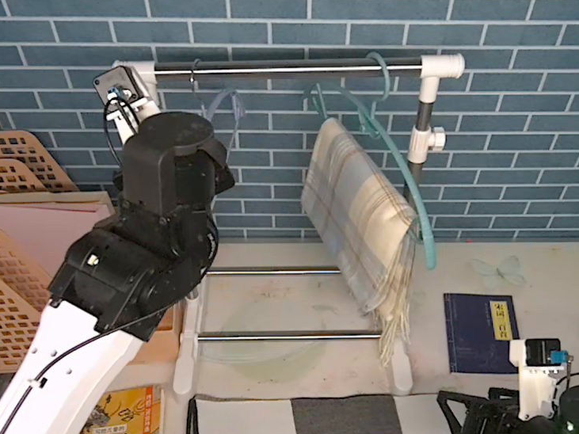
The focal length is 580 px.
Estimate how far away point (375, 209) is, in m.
0.829
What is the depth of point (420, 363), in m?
1.049
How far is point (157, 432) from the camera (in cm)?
93.5
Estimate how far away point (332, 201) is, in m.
0.946
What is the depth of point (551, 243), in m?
1.262
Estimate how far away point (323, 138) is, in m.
0.919
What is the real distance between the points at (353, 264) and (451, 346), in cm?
26.6
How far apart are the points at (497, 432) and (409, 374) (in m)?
0.347
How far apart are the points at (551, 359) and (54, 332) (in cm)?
50.5
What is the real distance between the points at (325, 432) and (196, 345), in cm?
27.6
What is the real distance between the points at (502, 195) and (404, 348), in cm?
40.9
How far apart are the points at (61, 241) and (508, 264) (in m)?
0.859
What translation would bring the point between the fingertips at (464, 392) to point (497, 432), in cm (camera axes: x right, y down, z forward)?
0.5, 2.5, -10.8
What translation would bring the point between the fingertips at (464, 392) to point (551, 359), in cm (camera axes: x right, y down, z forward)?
6.5, -5.4, -10.9
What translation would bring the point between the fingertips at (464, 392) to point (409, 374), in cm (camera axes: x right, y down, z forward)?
-2.7, 1.1, 23.7
